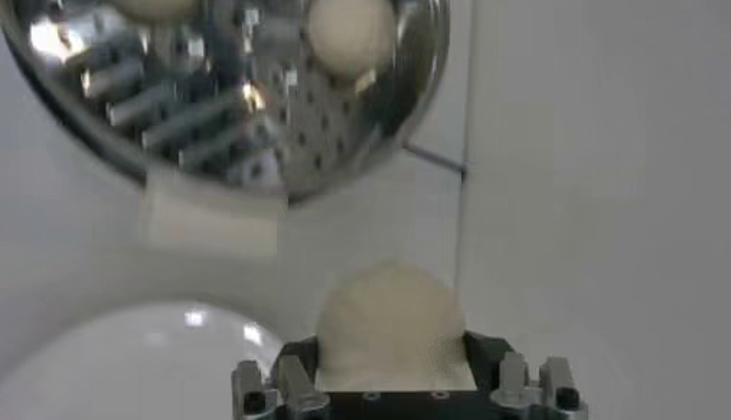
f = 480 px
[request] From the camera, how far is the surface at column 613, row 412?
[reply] About 40.4 centimeters from the camera.
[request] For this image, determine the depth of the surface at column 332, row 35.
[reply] I'd say 38.1 centimeters.
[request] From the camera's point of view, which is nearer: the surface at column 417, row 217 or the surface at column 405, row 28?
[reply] That would be the surface at column 405, row 28.
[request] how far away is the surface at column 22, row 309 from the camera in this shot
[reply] The depth is 40.5 centimeters.
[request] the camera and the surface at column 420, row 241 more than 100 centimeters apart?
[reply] no
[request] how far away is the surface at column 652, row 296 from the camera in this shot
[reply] 39.9 centimeters.
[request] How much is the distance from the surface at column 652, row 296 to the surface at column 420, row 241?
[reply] That's roughly 26.2 centimeters.
